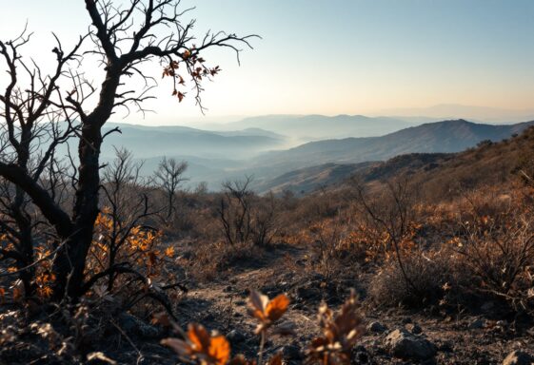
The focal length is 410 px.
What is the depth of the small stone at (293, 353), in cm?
334.4
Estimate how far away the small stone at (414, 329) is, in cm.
400.0
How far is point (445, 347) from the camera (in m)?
3.459
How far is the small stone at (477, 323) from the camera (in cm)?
382.8
